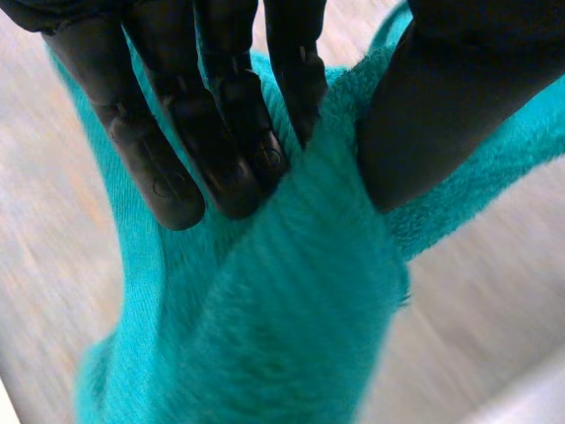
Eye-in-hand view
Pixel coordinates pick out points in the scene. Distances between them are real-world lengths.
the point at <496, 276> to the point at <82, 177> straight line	67.9 cm
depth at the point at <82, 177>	62.9 cm
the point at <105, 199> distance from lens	62.0 cm
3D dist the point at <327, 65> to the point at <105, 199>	43.6 cm
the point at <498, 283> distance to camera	59.6 cm
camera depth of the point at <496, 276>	59.9 cm
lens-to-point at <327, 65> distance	67.7 cm
